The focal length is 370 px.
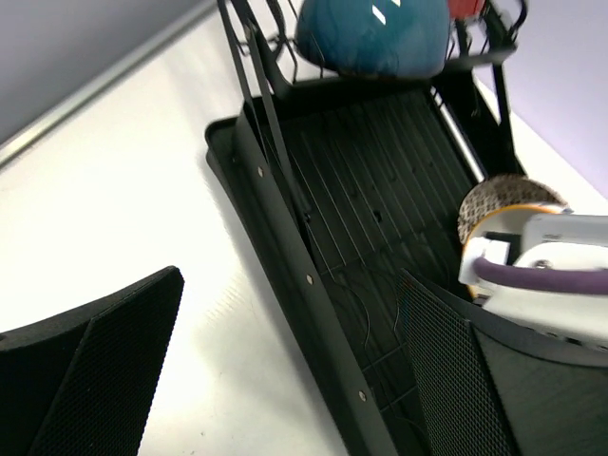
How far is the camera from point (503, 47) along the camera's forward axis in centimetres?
35.4

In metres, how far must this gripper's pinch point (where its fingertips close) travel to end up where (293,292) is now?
0.176

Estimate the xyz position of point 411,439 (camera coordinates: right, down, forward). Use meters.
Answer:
(0.103, 0.198, 0.349)

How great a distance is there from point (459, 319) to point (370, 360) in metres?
0.288

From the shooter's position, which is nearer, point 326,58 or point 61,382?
point 61,382

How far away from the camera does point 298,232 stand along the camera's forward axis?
0.913ft

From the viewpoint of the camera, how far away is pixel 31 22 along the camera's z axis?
31.1 centimetres

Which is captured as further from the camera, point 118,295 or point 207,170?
point 207,170

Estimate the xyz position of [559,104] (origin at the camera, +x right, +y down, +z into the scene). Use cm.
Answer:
(37.7, -18.4, 54.0)

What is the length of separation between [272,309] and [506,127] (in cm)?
31.3

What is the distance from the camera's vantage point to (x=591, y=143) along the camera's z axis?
555 millimetres

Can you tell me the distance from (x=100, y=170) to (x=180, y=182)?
72 millimetres

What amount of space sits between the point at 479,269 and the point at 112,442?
0.450 feet

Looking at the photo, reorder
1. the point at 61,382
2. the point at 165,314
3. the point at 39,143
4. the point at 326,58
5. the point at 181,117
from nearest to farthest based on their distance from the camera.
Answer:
the point at 61,382 < the point at 165,314 < the point at 326,58 < the point at 39,143 < the point at 181,117

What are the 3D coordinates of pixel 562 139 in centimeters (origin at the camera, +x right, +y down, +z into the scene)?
(40.7, -14.3, 57.5)

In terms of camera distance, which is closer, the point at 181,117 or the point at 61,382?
the point at 61,382

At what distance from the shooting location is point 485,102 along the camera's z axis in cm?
40.7

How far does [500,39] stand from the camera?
14.03 inches

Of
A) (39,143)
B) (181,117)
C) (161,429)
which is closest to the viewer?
(161,429)

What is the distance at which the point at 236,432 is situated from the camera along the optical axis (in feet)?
1.060

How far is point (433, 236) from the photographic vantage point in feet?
1.412

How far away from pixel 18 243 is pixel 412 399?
38.1 cm

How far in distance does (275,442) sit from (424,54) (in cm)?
34.6

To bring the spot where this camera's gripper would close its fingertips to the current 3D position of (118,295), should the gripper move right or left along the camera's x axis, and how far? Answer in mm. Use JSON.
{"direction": "left", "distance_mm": 48}

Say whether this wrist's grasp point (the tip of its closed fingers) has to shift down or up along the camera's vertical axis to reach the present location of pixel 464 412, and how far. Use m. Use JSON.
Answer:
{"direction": "down", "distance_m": 0.025}

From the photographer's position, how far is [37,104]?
36.0 centimetres

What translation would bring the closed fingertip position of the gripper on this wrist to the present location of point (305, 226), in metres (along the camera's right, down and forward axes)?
(0.008, -0.021, 0.128)
